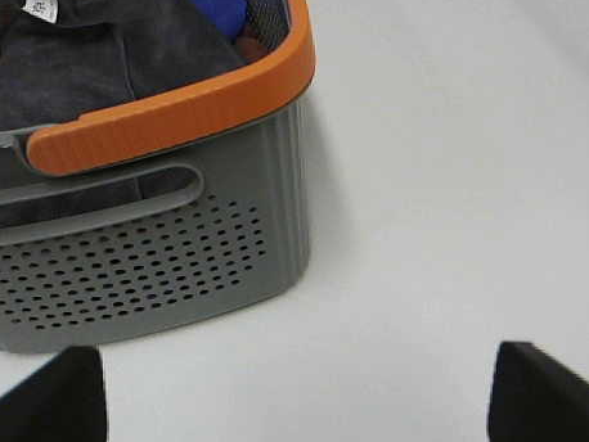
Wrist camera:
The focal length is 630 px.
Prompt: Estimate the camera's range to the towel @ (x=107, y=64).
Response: approximately 49.0 centimeters

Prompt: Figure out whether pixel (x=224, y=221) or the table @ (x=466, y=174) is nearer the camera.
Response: pixel (x=224, y=221)

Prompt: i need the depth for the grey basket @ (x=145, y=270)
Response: approximately 37.1 centimeters

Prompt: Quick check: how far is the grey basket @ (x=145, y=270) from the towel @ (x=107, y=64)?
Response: approximately 19.9 centimeters

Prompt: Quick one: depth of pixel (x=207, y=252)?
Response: approximately 37.4 centimeters

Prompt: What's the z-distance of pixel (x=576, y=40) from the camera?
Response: approximately 60.8 centimeters

